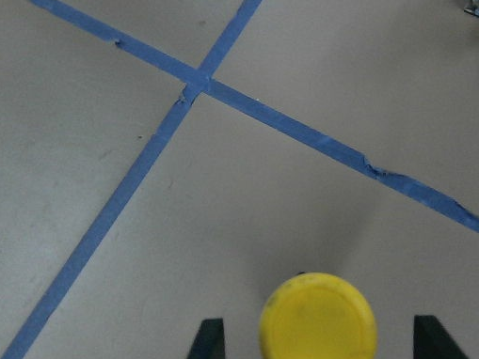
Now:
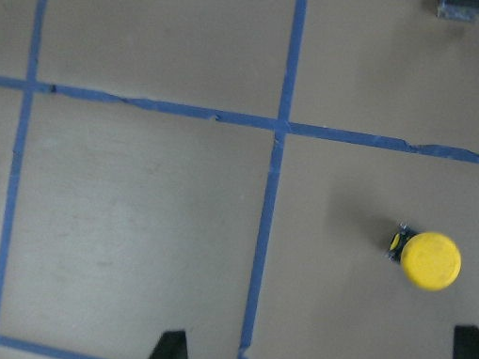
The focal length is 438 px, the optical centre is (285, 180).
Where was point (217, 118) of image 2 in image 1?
[118, 44]
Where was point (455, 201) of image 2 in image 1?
[411, 275]
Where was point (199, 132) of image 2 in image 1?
[86, 52]
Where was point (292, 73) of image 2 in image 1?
[242, 19]
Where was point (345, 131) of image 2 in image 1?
[284, 115]
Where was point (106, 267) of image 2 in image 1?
out of view
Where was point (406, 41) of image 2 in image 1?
[411, 27]
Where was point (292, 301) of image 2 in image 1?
[96, 345]
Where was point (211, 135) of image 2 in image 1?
[99, 62]
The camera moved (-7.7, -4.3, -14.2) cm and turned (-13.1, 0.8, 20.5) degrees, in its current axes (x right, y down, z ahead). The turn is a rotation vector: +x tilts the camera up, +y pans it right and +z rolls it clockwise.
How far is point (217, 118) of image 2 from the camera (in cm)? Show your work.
In image 1: (118, 44)
Lens distortion: small
Corrected for the turn = (118, 44) rotated by (13.1, -0.8, -20.5) degrees = (37, 3)
Disparity in x = 37 - 217 = -180 px
Pixels from centre = 37 - 285 = -248 px
Depth = (focal length · move right - pixels from centre · move ahead) / disparity = (438 · (-7.7) - (-248) · (-14.2)) / (-180) = (-3372.6 - 3521.6) / (-180) = -6894.2 / (-180) = 38.3 cm
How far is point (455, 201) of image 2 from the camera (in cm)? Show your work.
In image 1: (411, 275)
Lens distortion: small
Corrected for the turn = (411, 275) rotated by (13.1, -0.8, -20.5) degrees = (410, 127)
Disparity in y = 127 - 201 = -74 px
Pixels from centre = 127 - 180 = -53 px
Depth = (focal length · move down - pixels from centre · move ahead) / disparity = (438 · (-4.3) - (-53) · (-14.2)) / (-74) = (-1883.4 - 752.6) / (-74) = -2636 / (-74) = 35.6 cm
